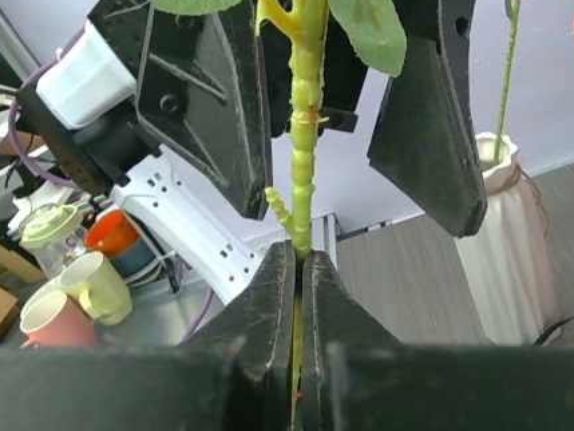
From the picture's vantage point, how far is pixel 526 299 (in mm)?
496

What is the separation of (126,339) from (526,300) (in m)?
0.59

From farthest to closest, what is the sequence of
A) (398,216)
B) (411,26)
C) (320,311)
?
(398,216)
(411,26)
(320,311)

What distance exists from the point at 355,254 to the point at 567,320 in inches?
13.18

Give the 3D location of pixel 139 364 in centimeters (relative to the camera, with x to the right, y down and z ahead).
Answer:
(-0.9, 1.0, 3.5)

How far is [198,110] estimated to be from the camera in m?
0.18

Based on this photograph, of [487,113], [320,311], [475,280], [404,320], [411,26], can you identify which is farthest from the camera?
[487,113]

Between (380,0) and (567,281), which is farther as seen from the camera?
(567,281)

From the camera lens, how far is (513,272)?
1.568 feet

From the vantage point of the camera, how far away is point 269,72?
8.09 inches

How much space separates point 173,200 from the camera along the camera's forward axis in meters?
0.55

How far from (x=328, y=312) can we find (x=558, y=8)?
747 mm

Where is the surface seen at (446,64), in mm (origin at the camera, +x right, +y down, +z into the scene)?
(57, -54, 182)

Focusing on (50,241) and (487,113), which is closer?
(487,113)

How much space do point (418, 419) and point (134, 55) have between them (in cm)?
32.4

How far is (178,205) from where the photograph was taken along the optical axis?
1.806 feet

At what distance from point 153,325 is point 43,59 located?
422 mm

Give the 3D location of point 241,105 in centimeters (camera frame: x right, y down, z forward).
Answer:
(-1.2, -3.0, 14.2)

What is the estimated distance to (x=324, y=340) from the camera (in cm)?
8.0

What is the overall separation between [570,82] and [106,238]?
76.8cm

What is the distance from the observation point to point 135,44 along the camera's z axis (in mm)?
311

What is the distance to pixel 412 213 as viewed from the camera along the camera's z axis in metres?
0.88
